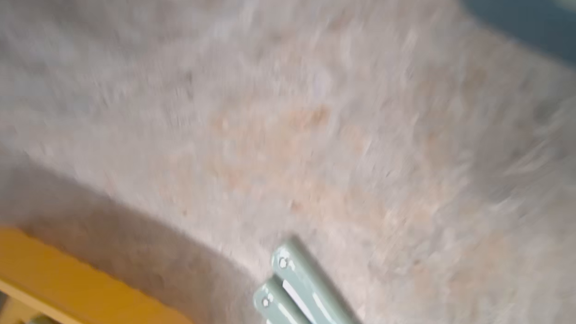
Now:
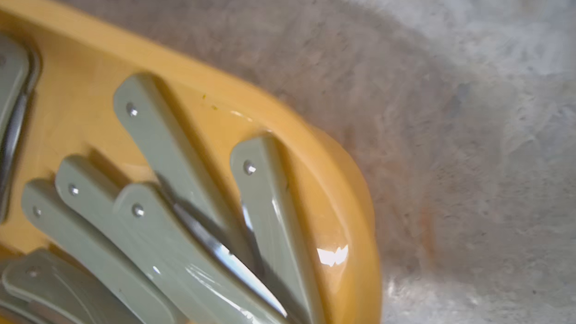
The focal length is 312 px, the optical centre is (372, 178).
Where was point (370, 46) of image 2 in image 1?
[222, 270]
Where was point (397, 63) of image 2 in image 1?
[236, 281]
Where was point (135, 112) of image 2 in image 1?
hidden
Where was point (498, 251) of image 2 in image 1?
out of view
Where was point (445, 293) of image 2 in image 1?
out of view
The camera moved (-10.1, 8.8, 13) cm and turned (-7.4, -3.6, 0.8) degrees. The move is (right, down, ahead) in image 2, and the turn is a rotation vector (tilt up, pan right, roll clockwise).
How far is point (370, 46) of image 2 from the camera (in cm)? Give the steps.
Match in image 1: (222, 270)
Lens distortion: small, but non-square pixels can throw off triangulation
Depth ≈ 13.0 cm
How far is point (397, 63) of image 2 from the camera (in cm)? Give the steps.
Match in image 1: (236, 281)
Lens distortion: small, but non-square pixels can throw off triangulation
Depth ≈ 12.9 cm
